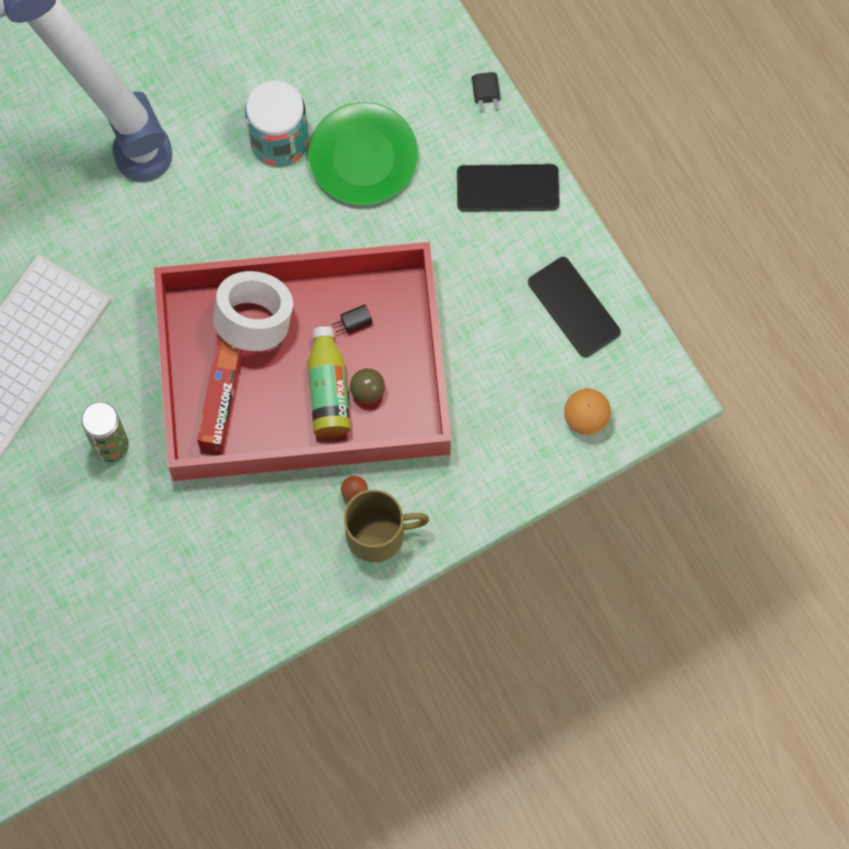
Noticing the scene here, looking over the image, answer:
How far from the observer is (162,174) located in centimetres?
390.2

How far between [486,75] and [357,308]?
413 millimetres

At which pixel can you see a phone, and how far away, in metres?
(508, 188), 3.890 metres

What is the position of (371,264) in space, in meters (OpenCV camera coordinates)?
(-0.077, -0.233, 3.836)

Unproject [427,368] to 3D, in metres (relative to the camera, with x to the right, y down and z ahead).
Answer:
(0.004, -0.082, 3.818)

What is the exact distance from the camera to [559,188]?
153.20 inches

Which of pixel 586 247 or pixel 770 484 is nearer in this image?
pixel 586 247

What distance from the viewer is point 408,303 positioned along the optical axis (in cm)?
384.6

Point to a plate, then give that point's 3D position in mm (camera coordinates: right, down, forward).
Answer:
[362,153], at (-91, -403, 3911)

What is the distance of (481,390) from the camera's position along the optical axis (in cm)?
381.1

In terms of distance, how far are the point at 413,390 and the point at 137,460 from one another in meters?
0.41

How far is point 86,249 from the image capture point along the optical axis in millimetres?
3875

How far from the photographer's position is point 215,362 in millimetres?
3776

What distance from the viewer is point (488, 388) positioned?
3.81 meters

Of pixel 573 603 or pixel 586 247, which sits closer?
pixel 586 247

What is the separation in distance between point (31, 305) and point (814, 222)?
1474 mm

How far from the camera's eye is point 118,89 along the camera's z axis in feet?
11.90

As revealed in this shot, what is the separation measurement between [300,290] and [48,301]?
36.7 centimetres
